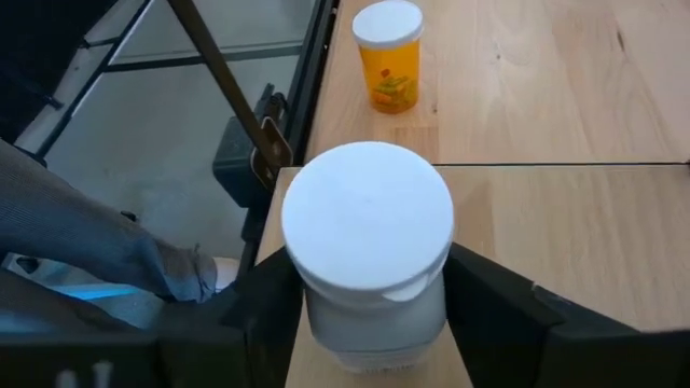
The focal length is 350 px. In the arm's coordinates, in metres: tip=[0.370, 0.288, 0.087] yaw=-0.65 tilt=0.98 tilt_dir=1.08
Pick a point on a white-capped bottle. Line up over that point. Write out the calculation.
White-capped bottle: at (371, 253)
Where the gripper would land: (378, 252)
Error right in the image ≈ 0.003 m
Error up in the image ≈ -0.015 m
Image right, in the arm's axes = (cos(yaw), sin(yaw)) = (cos(-0.65), sin(-0.65)) = (0.796, -0.605)
Image up, in the arm's axes = (-sin(yaw), cos(yaw)) = (0.605, 0.796)
Move = error right × image right + error up × image up = 0.003 × (0.796, -0.605) + (-0.015) × (0.605, 0.796) = (-0.007, -0.014) m
Target = tip + move = (0.370, 0.288) + (-0.007, -0.014) = (0.363, 0.274) m
Distance to move = √((-0.007)² + (-0.014)²) = 0.016 m
Already lined up (within 0.02 m)? 0.016 < 0.02, so yes
